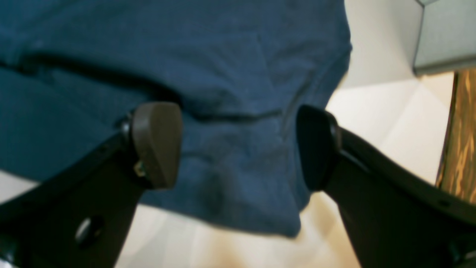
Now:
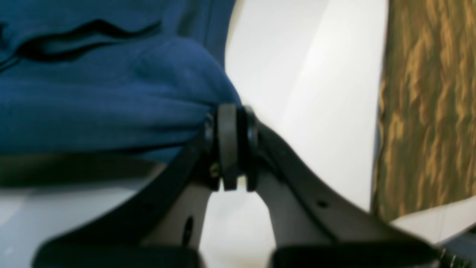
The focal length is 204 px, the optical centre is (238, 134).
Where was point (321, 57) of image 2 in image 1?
[391, 144]
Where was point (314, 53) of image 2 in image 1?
[387, 140]
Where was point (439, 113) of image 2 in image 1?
out of view
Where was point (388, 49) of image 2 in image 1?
[443, 146]
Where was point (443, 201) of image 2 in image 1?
out of view
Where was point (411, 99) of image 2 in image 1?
[455, 192]
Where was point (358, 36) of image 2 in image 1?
[422, 131]
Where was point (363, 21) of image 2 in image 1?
[427, 119]
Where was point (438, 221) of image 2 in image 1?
out of view
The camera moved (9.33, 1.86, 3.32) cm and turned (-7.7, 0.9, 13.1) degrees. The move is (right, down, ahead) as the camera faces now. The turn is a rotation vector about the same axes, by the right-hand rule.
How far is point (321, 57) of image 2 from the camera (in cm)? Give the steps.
Match in image 1: (391, 144)
Lens distortion: small
Corrected for the turn = (391, 144) rotated by (7.7, -0.9, -13.1) degrees = (383, 82)
Disparity in x = 383 - 321 = 62 px
Pixels from centre = 383 - 238 = 145 px
Depth = (focal length × move right - pixels from centre × move ahead) / disparity = (204 × 9.33 - 145 × 3.32) / 62 = (1903.32 - 481.4) / 62 = 1421.92 / 62 = 22.9 cm
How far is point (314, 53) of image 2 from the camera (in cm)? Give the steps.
Match in image 1: (387, 140)
Lens distortion: small
Corrected for the turn = (387, 140) rotated by (7.7, -0.9, -13.1) degrees = (379, 79)
Disparity in x = 379 - 314 = 65 px
Pixels from centre = 379 - 238 = 141 px
Depth = (focal length × move right - pixels from centre × move ahead) / disparity = (204 × 9.33 - 141 × 3.32) / 65 = (1903.32 - 468.12) / 65 = 1435.2 / 65 = 22.1 cm
